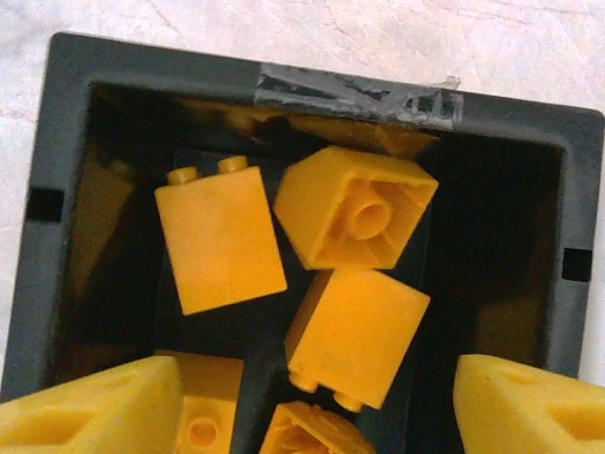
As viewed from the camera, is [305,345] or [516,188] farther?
[305,345]

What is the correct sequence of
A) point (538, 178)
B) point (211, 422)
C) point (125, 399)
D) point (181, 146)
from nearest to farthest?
point (125, 399), point (538, 178), point (211, 422), point (181, 146)

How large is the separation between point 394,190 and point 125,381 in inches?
3.07

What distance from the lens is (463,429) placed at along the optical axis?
90 millimetres

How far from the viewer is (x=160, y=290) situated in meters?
0.164

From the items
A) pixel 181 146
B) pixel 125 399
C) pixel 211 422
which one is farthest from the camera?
pixel 181 146

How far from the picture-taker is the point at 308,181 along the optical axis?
130 mm

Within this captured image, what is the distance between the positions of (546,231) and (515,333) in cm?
2.6

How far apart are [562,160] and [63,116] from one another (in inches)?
4.07

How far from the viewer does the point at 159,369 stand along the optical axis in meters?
0.084

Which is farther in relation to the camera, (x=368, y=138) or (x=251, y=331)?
(x=251, y=331)

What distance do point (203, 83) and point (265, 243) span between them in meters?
0.057

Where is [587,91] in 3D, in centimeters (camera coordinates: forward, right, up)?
(17.8, 11.6, 5.5)

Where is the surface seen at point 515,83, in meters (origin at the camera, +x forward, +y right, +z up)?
(0.176, 0.085, 0.057)

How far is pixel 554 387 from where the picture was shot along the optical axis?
7.3cm

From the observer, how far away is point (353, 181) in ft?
0.373

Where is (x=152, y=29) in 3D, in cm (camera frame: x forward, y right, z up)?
(16.6, -5.6, 7.4)

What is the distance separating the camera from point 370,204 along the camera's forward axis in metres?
0.116

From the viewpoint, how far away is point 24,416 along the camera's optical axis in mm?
70

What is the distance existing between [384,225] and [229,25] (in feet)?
0.333

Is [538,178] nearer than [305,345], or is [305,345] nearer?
[538,178]

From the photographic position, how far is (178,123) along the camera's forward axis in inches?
4.66

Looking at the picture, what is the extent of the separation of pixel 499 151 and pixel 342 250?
47mm
